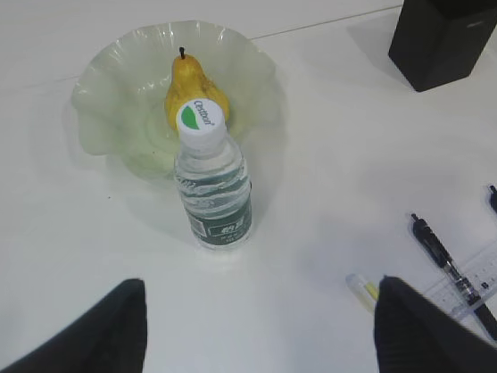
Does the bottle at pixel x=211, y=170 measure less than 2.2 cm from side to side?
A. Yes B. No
B
